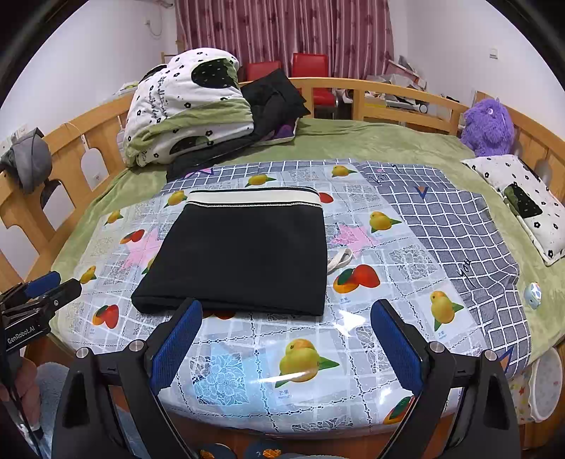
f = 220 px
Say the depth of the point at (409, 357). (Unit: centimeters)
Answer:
The camera is 6.6 centimeters from the point at (409, 357).
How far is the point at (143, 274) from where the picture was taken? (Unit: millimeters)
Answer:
The depth is 379 millimeters.
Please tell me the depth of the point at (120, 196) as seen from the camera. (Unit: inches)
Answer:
Approximately 25.9 inches.
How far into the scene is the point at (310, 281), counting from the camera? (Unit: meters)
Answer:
Estimated at 0.316 meters.
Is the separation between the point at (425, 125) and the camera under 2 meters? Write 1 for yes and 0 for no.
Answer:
1
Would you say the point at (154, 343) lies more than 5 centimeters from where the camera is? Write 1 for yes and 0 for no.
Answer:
1
